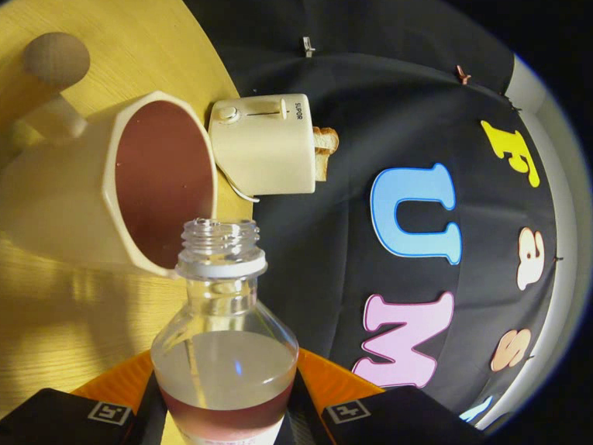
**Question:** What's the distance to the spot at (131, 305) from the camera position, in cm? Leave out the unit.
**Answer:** 17.4

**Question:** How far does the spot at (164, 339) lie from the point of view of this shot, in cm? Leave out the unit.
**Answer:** 8.2

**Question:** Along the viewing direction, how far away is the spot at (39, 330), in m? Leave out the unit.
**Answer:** 0.078

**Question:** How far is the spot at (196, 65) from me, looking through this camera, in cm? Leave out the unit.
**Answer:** 35.7

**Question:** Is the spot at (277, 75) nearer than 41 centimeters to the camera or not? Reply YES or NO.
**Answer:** NO

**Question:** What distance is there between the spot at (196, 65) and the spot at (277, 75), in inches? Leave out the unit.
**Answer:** 22.5

